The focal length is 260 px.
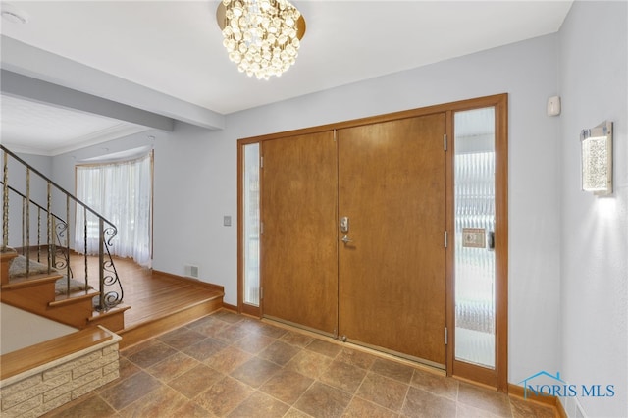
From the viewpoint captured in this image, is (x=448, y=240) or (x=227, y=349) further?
(x=227, y=349)

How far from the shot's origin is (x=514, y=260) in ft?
6.13

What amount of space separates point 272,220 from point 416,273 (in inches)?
64.6

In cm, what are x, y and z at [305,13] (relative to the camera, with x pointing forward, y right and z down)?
(158, -5, -120)

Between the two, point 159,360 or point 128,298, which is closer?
point 159,360

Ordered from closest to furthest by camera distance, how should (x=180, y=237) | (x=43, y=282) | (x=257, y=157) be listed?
(x=43, y=282)
(x=257, y=157)
(x=180, y=237)

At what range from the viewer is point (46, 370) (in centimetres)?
175

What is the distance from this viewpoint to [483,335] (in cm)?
199

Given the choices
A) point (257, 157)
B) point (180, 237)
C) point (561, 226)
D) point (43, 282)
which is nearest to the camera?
point (561, 226)

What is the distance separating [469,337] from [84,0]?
3.43 m

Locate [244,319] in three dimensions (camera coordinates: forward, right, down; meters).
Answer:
(3.12, -0.83, 1.33)

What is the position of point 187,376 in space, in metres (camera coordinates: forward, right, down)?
(2.09, -1.02, 1.35)

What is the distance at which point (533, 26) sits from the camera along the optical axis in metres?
1.71

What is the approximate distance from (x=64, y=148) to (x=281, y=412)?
7817 mm

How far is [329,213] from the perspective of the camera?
2641mm

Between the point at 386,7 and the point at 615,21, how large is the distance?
3.42 ft

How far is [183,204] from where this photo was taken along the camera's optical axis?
3875 millimetres

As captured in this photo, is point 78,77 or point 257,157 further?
point 257,157

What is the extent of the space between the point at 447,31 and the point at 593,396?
223cm

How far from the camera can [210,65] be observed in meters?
2.20

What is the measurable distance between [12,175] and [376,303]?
28.1 ft

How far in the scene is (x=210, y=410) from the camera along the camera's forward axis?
1.73 m

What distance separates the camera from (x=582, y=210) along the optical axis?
1.40 metres
